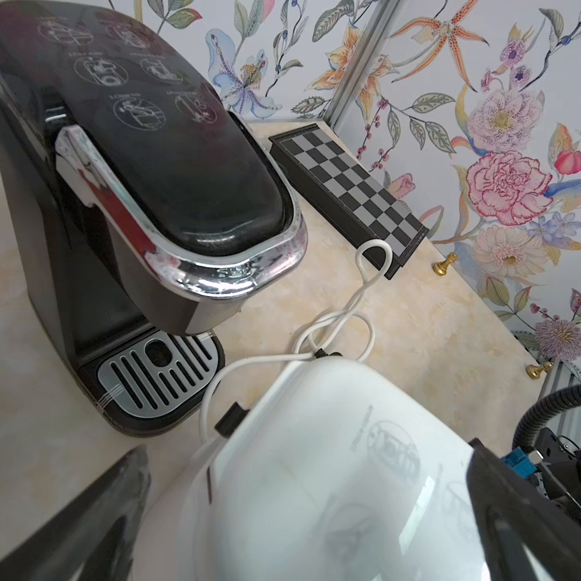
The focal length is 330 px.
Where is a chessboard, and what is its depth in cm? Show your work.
Pixel: (326, 174)
Edge pixels: (283, 133), (411, 254)
Apparent size = √((411 - 283)² + (254 - 133)²) = 176 px
Actual size ≈ 31.3 cm
Depth = focal length × actual size / apparent size = 330 × 31.3 / 176 = 58.7 cm
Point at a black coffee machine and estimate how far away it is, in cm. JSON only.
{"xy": [158, 221], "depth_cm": 13.7}
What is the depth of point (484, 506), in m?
0.090
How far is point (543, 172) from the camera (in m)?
0.606
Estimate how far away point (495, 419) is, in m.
0.500
